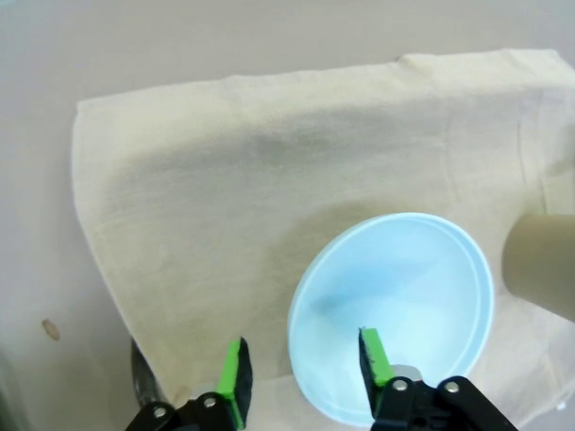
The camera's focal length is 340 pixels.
Tell me whether the spot at (351, 186) is closer to the camera than the spot at (101, 242). True or false? false
Calculate the distance from the spot at (70, 141) to the beige mat near (222, 182). 9.0 cm
The spot at (228, 25) is how far from the spot at (351, 186)? 12.0 cm
Checking: how far is the spot at (70, 141) from my camera right now? 16.0 cm
The beige mat near (222, 182) — depth? 17.4 cm
